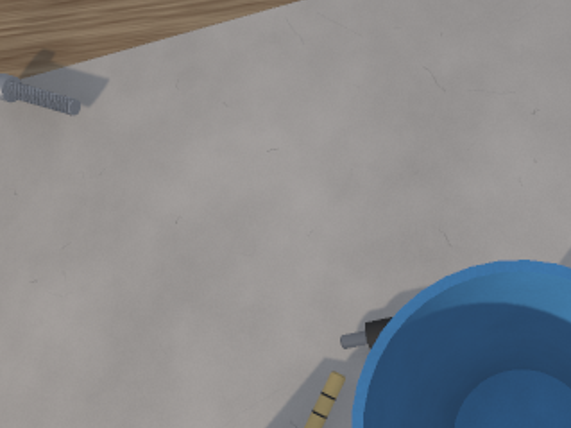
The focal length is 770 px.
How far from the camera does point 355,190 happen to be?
323 mm

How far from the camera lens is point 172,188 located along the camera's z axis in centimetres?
34.9

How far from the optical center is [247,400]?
0.31 m

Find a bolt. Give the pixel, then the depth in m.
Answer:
[31, 95], 0.375 m

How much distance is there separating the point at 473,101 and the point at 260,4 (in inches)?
4.45

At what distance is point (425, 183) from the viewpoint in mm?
315

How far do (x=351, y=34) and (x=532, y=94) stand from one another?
3.37 inches

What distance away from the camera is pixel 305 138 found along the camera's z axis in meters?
0.34

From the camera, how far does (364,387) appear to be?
0.622ft

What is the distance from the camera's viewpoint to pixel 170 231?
0.34 metres

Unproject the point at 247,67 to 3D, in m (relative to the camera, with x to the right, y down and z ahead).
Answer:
(-0.016, -0.066, 0.357)

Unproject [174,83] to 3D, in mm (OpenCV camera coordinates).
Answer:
(-50, -60, 366)

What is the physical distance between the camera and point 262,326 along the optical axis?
0.32 m
